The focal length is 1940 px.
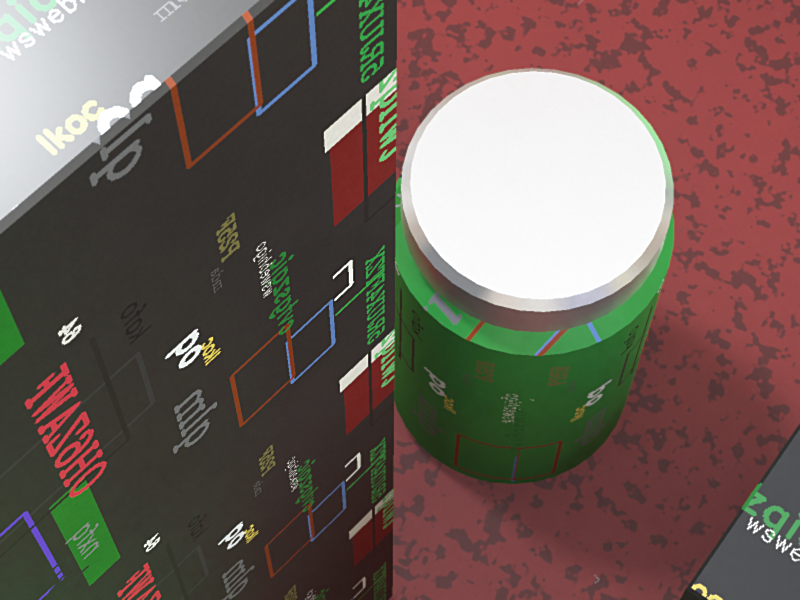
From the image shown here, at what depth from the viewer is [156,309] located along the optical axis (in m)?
0.25

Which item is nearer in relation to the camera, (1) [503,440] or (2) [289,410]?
(2) [289,410]

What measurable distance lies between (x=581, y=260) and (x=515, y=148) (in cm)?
2.9

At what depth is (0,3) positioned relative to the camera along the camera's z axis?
0.691 ft

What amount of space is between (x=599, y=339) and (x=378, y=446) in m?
0.07

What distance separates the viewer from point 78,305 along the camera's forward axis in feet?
0.74

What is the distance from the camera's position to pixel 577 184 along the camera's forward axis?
0.41 meters

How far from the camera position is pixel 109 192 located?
0.700ft

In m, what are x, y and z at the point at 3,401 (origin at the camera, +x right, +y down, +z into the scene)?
(-0.047, 0.012, 0.230)

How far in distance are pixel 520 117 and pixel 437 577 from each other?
0.13 metres

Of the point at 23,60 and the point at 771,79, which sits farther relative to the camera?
the point at 771,79

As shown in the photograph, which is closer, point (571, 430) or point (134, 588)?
point (134, 588)

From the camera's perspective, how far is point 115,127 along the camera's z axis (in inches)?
8.07

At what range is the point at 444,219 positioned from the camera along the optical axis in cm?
40.8

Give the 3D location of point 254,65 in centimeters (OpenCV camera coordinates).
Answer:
(-1.6, -2.6, 21.9)

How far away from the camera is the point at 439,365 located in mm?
442

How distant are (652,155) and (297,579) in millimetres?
117

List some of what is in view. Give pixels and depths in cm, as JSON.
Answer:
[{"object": "jar", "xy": [526, 271], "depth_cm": 40.4}]
